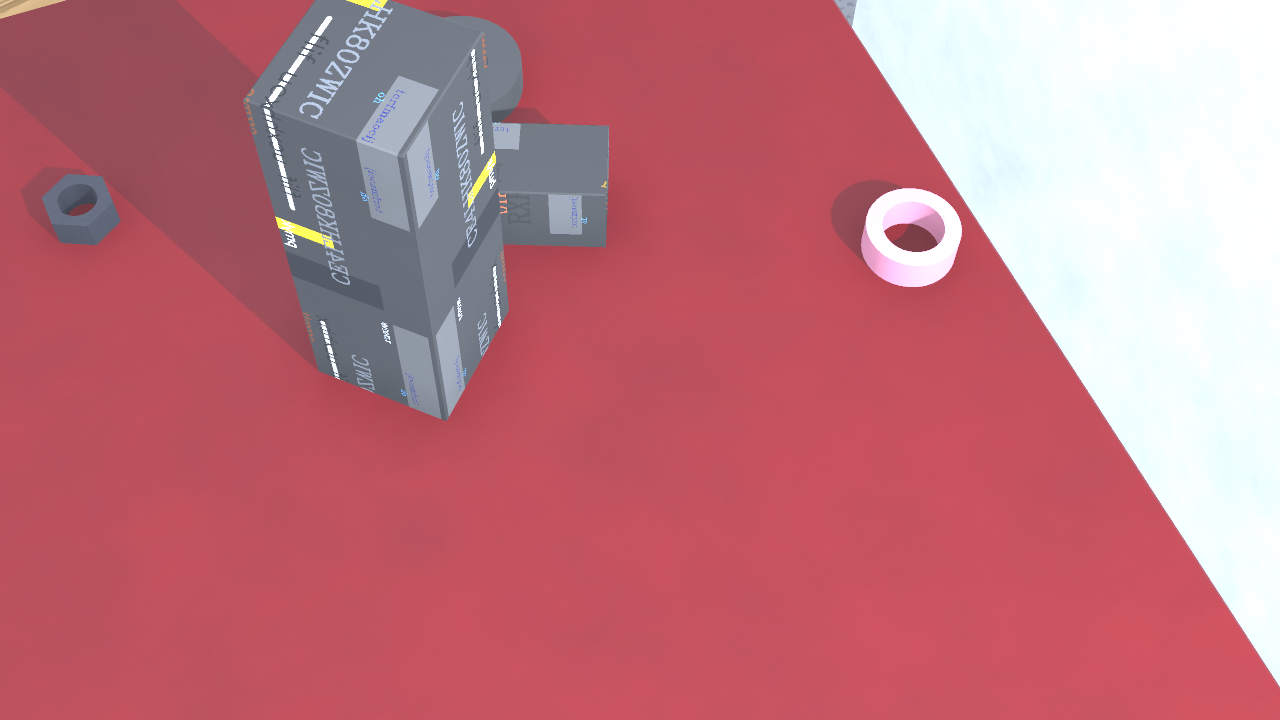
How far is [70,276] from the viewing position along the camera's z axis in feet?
2.819

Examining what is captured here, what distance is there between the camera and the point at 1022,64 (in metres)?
1.070

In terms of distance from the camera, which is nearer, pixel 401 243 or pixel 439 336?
pixel 401 243

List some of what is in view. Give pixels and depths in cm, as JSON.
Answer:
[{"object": "box", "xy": [552, 183], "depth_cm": 83.9}]

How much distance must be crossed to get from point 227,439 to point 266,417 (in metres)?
0.021

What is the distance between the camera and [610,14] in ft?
3.148

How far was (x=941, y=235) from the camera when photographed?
2.856 feet

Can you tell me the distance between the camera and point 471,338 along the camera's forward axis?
2.654 ft

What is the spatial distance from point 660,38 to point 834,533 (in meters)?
0.318

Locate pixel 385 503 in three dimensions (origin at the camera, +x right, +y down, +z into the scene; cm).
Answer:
(-12.0, 6.8, 79.5)

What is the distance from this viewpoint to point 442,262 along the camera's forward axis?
0.729m

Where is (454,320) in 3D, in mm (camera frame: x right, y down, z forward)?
(-85, -18, 774)

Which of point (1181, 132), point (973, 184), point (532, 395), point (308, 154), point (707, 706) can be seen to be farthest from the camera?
point (973, 184)

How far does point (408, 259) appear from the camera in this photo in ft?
2.313

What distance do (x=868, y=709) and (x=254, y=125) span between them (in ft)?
1.194

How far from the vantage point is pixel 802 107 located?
926 millimetres

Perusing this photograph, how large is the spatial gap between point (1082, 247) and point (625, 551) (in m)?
0.441

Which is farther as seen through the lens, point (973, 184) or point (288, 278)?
point (973, 184)
